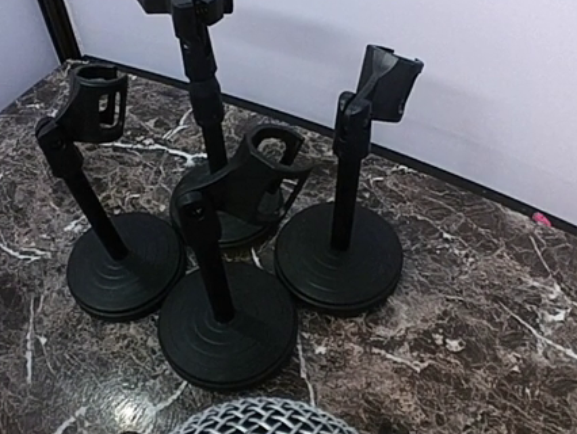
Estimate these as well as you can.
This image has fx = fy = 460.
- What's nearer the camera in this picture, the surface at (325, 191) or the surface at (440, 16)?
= surface at (440, 16)
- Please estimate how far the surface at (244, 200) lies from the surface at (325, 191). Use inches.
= 8.9
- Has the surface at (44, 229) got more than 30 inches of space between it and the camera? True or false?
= false
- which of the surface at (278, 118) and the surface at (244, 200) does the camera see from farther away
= surface at (278, 118)
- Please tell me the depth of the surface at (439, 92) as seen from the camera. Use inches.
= 17.0
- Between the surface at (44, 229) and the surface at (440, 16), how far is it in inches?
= 17.2
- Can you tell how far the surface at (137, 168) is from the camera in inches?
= 19.1
